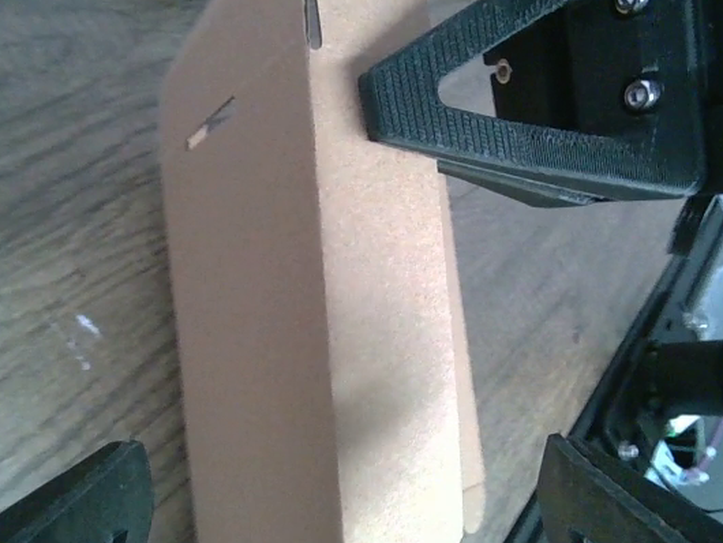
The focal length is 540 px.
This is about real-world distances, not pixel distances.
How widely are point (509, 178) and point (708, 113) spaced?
0.152 ft

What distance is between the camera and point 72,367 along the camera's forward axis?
0.218 meters

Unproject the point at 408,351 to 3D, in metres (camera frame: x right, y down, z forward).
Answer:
(0.010, 0.017, 0.114)

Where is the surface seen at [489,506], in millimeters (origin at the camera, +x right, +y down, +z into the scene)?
(83, 153, 347)

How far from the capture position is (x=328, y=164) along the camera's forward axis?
10.8 cm

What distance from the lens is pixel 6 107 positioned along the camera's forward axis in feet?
0.722

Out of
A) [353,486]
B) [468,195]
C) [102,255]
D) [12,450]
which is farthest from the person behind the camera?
[468,195]

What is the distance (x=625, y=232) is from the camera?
52.3 cm

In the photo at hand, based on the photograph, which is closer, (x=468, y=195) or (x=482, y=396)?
(x=482, y=396)

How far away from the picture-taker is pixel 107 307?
23.0cm

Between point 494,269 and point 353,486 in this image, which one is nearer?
point 353,486

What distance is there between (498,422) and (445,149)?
0.294 m

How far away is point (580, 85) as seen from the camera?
0.136 metres

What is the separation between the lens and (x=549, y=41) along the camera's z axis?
0.143 metres

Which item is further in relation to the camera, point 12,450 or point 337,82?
point 12,450

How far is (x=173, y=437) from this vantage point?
0.237 m

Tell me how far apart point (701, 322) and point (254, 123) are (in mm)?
594

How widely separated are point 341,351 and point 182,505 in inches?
6.79

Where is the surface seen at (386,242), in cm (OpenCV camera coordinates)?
(0.5, -0.6, 11.3)

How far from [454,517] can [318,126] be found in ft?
0.289

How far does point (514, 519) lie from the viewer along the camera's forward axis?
35.9cm

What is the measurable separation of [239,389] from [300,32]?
0.095 meters

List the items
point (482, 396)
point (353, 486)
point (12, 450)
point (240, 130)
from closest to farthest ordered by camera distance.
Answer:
point (353, 486)
point (240, 130)
point (12, 450)
point (482, 396)
